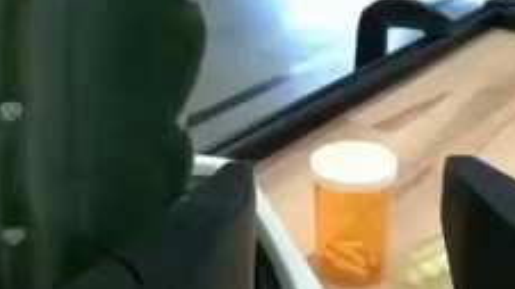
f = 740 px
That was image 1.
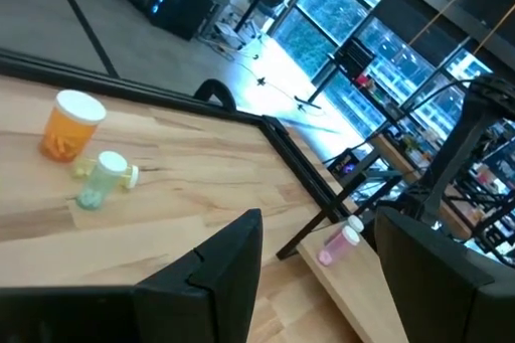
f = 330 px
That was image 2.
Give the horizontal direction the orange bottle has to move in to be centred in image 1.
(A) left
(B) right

A

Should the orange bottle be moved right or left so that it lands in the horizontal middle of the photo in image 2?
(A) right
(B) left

A

